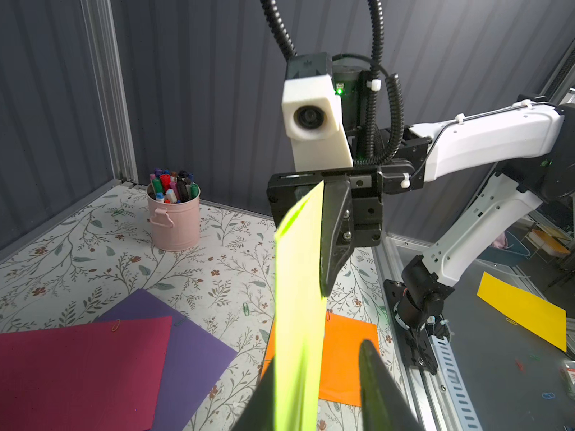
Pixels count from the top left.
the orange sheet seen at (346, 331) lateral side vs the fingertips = Right
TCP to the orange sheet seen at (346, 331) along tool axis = 270 millimetres
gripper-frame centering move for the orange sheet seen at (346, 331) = Right: 46 millimetres; down: 324 millimetres
